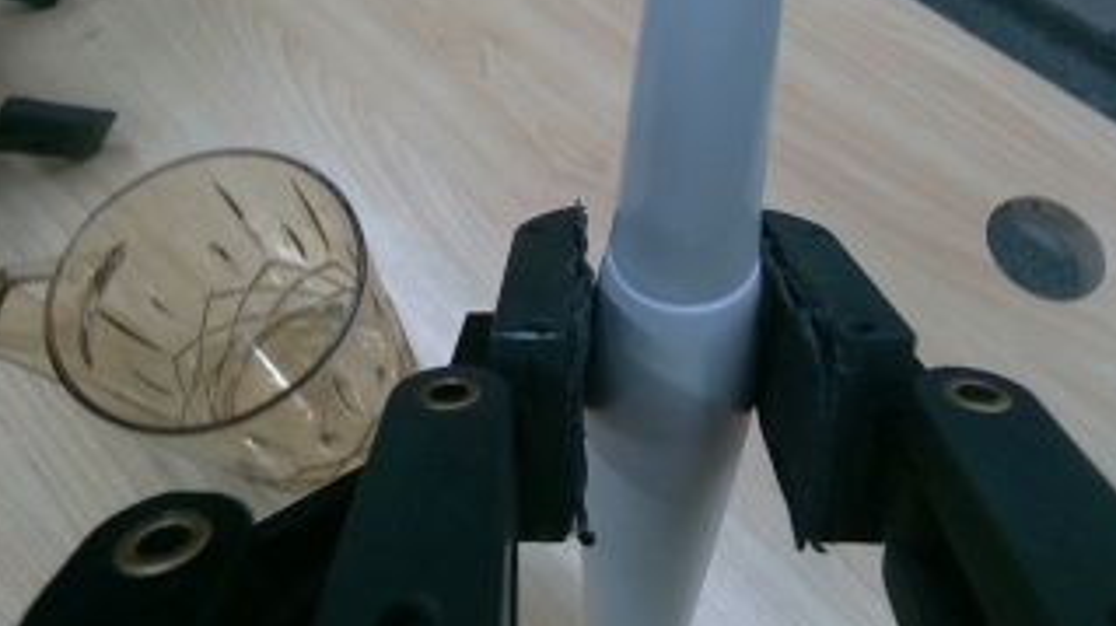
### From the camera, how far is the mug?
24.7cm

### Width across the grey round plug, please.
4.9cm

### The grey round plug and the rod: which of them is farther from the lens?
the grey round plug

